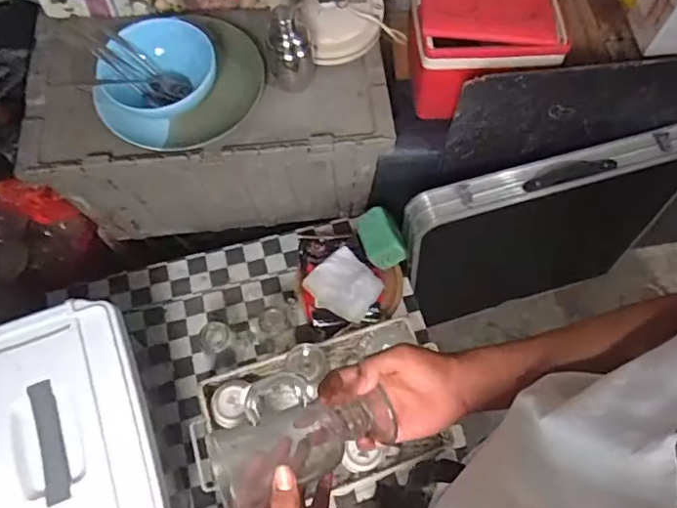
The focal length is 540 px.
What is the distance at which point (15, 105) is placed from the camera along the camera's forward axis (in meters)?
0.969

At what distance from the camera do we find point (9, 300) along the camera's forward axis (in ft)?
3.807

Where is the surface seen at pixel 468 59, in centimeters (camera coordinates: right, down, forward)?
(21.7, -32.4, 88.2)

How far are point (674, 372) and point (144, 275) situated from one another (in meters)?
1.021

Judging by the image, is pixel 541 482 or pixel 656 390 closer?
pixel 656 390

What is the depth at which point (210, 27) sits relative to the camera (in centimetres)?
93.4

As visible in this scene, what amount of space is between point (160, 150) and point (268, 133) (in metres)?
0.168

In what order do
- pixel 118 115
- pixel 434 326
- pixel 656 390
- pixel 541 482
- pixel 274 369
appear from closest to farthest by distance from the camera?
pixel 656 390, pixel 541 482, pixel 118 115, pixel 274 369, pixel 434 326

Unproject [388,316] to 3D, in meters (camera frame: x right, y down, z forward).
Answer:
(0.100, 0.121, 1.072)

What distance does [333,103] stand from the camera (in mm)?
916

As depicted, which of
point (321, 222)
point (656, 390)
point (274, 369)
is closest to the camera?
point (656, 390)

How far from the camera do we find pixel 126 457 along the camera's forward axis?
800 mm

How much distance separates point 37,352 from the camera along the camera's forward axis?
84.9 cm

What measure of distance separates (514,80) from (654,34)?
11.12 inches

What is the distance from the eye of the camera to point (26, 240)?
1.181 metres

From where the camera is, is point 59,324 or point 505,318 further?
point 505,318

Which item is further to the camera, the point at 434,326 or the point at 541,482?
the point at 434,326

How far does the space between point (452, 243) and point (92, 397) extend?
878 millimetres

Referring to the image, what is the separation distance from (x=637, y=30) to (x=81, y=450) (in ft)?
3.631

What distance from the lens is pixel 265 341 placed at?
1.063m

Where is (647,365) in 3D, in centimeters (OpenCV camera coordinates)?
(18.0, 6.5, 30.6)

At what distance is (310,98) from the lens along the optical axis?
91.0 cm

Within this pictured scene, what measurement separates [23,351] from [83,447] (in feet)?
0.568
